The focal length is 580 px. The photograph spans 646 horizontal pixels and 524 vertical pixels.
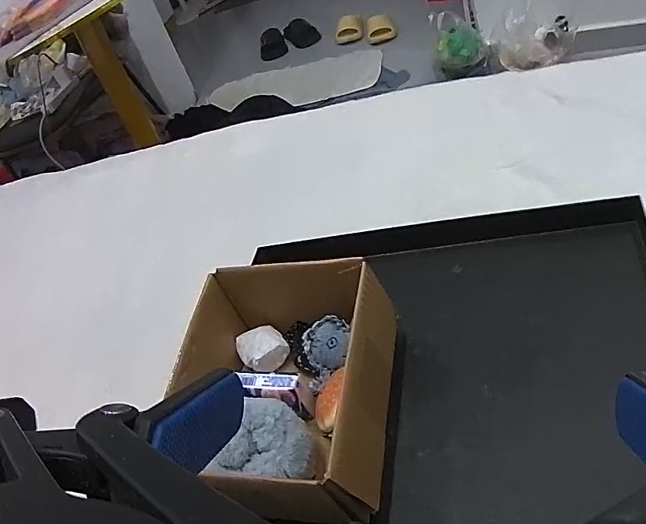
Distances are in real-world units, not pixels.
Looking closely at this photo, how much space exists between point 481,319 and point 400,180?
25.7cm

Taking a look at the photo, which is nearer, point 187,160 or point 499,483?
point 499,483

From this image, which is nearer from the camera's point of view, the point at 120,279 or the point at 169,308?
the point at 169,308

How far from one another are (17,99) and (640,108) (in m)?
1.788

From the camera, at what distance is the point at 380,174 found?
0.737m

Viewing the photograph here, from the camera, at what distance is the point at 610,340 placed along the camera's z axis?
0.446m

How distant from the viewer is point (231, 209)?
0.795 meters

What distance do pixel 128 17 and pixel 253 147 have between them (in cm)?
115.7

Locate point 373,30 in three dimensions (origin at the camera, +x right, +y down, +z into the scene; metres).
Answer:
(0.170, -0.866, 2.053)

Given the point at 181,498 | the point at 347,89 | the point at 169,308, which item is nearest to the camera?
the point at 181,498

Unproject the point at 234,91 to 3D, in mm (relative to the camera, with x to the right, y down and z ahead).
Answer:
(-353, -642, 2138)

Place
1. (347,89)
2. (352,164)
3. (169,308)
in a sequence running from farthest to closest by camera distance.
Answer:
(347,89) → (352,164) → (169,308)

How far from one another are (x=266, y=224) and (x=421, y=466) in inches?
15.57

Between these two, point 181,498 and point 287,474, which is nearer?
point 181,498

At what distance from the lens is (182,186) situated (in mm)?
888

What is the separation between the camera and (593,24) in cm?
156.2

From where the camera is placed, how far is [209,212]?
805mm

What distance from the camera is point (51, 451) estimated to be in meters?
0.087

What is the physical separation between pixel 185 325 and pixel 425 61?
1486mm

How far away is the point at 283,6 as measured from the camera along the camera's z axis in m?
2.739

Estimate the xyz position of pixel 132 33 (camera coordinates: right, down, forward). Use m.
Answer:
(-0.686, -0.767, 1.825)

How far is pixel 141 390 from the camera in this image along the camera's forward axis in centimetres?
61.1

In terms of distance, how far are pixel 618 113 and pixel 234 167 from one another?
55.6cm
